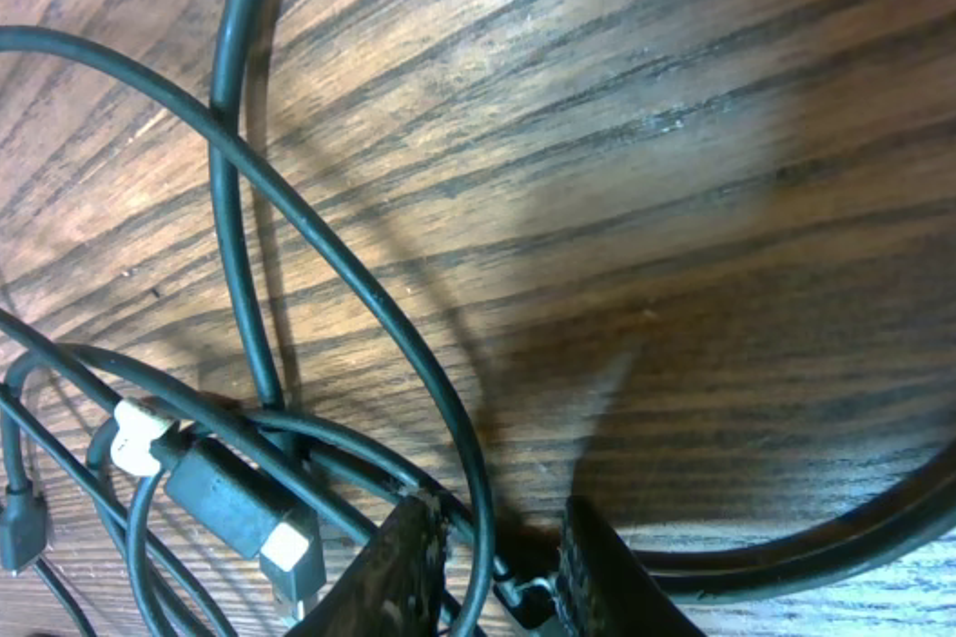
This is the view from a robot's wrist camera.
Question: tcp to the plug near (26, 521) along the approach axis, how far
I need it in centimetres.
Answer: roughly 6.3 cm

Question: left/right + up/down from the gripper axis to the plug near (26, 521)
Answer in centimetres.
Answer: 14.9 cm to the left; 6.3 cm down

